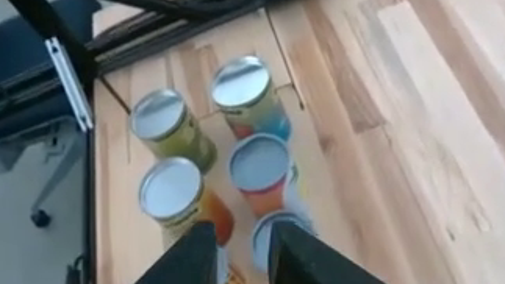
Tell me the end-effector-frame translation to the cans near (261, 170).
Right: 51 mm; down: 131 mm; forward: 363 mm
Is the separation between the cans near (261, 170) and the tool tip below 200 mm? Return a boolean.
False
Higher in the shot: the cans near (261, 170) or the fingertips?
The cans near (261, 170)
